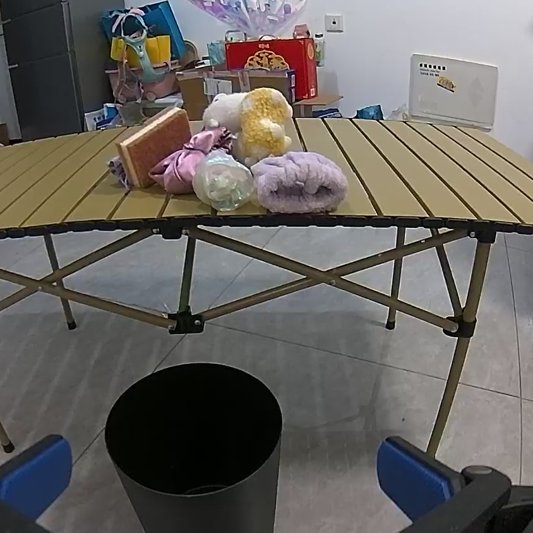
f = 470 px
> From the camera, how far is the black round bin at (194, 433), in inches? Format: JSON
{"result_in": 28.2}
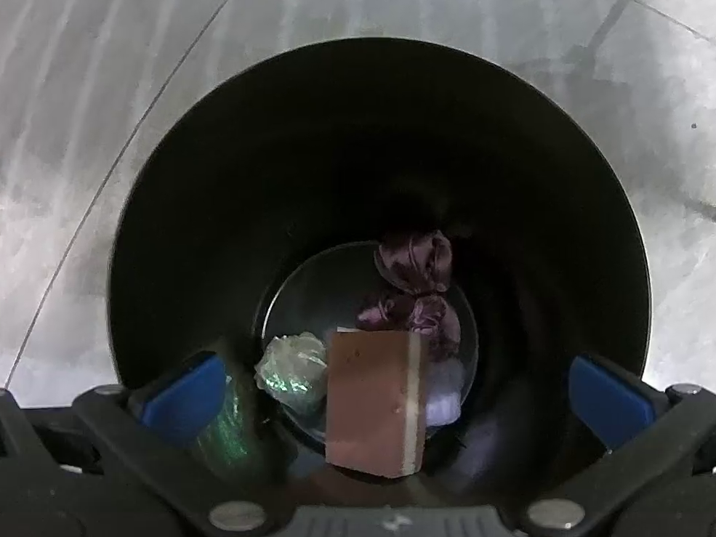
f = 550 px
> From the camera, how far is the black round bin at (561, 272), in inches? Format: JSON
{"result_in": 11.2}
